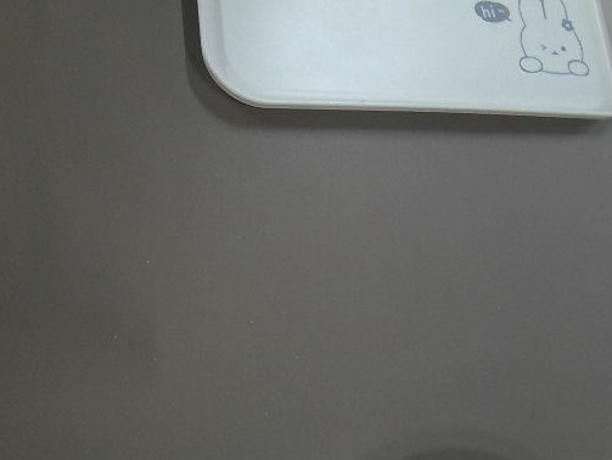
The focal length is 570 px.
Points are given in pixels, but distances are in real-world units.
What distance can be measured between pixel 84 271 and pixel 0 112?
9.0 centimetres

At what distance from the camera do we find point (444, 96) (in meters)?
0.369

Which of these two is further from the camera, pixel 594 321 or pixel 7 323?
pixel 594 321

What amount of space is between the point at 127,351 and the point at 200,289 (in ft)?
0.155

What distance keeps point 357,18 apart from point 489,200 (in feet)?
0.466

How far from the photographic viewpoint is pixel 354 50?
35.6cm

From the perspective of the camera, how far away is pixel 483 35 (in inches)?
15.45

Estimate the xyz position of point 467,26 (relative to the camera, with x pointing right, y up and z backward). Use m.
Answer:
(0.109, 0.138, -0.390)

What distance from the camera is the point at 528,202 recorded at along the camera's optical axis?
373 mm

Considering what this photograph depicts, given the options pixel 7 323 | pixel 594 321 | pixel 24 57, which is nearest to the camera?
pixel 7 323

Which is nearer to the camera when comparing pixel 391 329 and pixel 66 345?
pixel 66 345

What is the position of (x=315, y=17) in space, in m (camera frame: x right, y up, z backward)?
(0.006, 0.130, -0.354)

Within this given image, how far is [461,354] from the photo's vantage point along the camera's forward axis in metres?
0.332

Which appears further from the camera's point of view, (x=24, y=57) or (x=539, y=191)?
(x=539, y=191)

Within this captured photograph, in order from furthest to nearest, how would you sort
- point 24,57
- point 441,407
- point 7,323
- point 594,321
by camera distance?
point 594,321 > point 441,407 > point 24,57 > point 7,323

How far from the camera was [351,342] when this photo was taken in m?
0.312

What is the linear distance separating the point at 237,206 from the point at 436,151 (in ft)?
0.440

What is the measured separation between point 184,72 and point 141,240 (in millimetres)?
99

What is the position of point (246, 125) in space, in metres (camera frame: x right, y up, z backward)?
(-0.034, 0.059, -0.324)

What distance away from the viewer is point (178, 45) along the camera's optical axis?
1.058 ft

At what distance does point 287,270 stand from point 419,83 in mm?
152

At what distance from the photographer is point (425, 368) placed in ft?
1.058

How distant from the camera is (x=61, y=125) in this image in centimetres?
29.2
